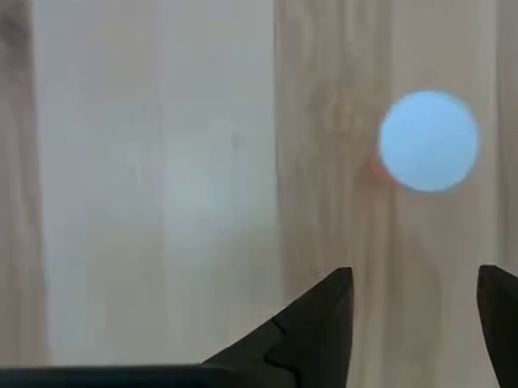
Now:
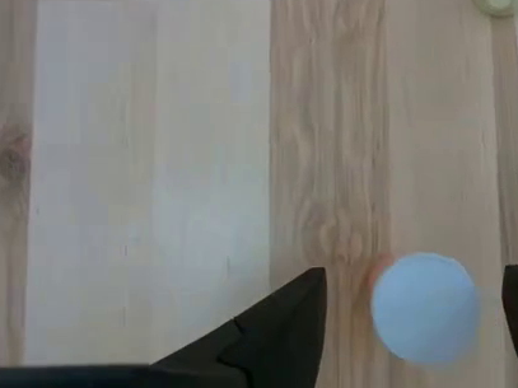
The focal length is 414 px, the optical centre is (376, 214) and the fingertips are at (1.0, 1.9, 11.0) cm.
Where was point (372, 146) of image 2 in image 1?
[375, 31]
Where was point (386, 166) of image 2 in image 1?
[388, 52]
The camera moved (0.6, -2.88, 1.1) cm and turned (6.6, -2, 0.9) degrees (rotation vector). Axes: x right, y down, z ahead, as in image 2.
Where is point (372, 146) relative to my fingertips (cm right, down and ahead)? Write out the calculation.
In image 1: (375, 31)
Lens distortion: small
With the camera's turn undone = (375, 31) rotated by (-6.6, 2, -0.9) degrees = (387, 85)
Shift in y = 85 − 146 = -61 px
Pixels from centre = 85 − 214 = -129 px
Depth = (focal length × move down − pixels from centre × move ahead) / shift = (414 × (-2.88) − (-129) × 1.1) / (-61) = (-1192.32 − (-141.9)) / (-61) = -1050.42 / (-61) = 17.2 cm
Right of the camera = (x − centre x) × depth / focal length = (372 − 376) × 17.2 / 414 = -0.2 cm
Down from the camera = (y − centre y) × depth / focal length = (146 − 214) × 17.2 / 414 = -2.8 cm
Offset = (right, down, depth) − fingertips = (-0.2, -2.8, 17.2) − (1.0, 1.9, 11.0) = (-1.2, -4.7, 6.2) cm
Between the fingers? no
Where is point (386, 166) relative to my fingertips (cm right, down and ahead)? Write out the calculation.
In image 1: (388, 52)
Lens distortion: small
With the camera's turn undone = (388, 52) rotated by (-6.6, 2, -0.9) degrees = (400, 104)
Shift in y = 104 − 166 = -62 px
Pixels from centre = 104 − 214 = -110 px
Depth = (focal length × move down − pixels from centre × move ahead) / shift = (414 × (-2.88) − (-110) × 1.1) / (-62) = (-1192.32 − (-121)) / (-62) = -1071.32 / (-62) = 17.3 cm
Right of the camera = (x − centre x) × depth / focal length = (386 − 376) × 17.3 / 414 = 0.4 cm
Down from the camera = (y − centre y) × depth / focal length = (166 − 214) × 17.3 / 414 = -2.0 cm
Offset = (right, down, depth) − fingertips = (0.4, -2.0, 17.3) − (1.0, 1.9, 11.0) = (-0.6, -3.9, 6.3) cm
Between the fingers? no
